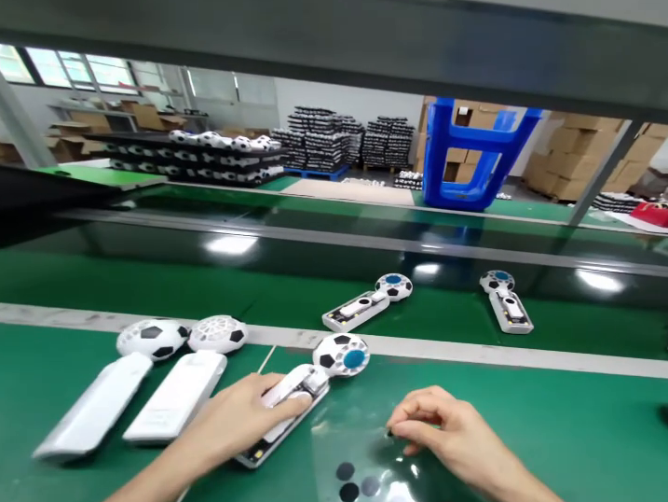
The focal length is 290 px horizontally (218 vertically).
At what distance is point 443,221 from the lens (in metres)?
1.102

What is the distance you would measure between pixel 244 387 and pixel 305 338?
0.497 feet

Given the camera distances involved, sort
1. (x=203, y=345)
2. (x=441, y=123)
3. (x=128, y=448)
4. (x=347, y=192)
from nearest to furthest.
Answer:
(x=128, y=448)
(x=203, y=345)
(x=441, y=123)
(x=347, y=192)

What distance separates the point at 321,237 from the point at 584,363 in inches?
22.83

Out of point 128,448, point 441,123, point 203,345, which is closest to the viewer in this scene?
point 128,448

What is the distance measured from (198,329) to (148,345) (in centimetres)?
4.9

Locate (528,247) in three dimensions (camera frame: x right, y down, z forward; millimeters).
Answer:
(742, -24, 983)

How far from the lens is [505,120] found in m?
1.045

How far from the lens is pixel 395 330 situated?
0.446m

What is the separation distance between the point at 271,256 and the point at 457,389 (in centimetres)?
188.7

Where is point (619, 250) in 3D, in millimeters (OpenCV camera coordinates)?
(1448, -11, 1198)

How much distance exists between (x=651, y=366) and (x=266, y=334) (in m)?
0.550

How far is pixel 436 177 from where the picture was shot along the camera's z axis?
3.393 ft

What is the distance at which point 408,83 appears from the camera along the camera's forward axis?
0.842 m

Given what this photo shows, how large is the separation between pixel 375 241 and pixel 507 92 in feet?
2.129

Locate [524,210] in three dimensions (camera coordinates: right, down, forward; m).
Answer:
(0.828, -0.242, 1.138)

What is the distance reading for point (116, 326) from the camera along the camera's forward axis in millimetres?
464

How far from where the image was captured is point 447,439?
201 mm

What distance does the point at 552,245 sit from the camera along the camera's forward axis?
3.121ft

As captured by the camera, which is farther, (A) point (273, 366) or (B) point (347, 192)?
(B) point (347, 192)

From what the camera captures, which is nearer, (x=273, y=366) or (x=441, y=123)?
(x=273, y=366)

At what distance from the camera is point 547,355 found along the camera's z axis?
13.63 inches
